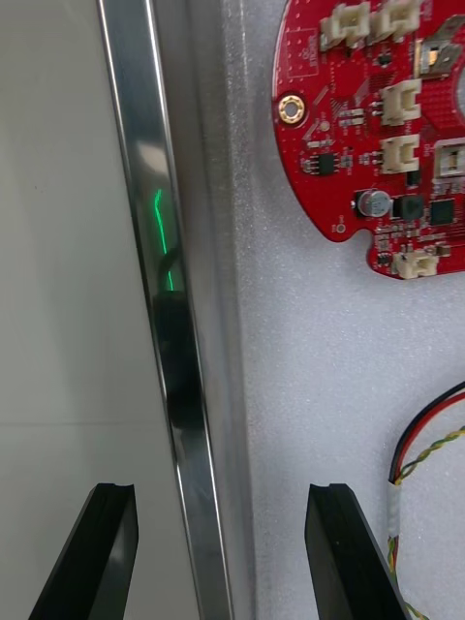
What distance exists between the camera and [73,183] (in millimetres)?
114

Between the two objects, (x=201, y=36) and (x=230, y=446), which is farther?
(x=230, y=446)

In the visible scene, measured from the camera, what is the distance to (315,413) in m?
0.130

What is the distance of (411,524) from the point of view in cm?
14.3

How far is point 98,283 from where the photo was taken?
0.124 metres

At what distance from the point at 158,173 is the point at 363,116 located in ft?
0.164

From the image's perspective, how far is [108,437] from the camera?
14.6 centimetres

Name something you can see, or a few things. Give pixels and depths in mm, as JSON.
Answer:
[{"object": "table", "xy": [59, 292], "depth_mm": 126}]

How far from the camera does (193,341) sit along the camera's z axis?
0.094 meters

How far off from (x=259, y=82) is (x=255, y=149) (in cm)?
1.6

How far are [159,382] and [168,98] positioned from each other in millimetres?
66

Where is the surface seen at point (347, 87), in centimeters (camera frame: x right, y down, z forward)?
(2.8, -5.1, 8.7)

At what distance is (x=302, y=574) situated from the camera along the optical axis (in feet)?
0.508

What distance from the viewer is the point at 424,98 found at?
0.290 feet

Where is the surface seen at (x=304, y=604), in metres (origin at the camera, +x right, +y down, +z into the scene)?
(0.034, 0.124, 0.159)

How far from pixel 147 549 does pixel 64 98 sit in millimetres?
173

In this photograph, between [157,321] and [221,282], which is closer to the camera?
[157,321]

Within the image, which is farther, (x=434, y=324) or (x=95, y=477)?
(x=95, y=477)
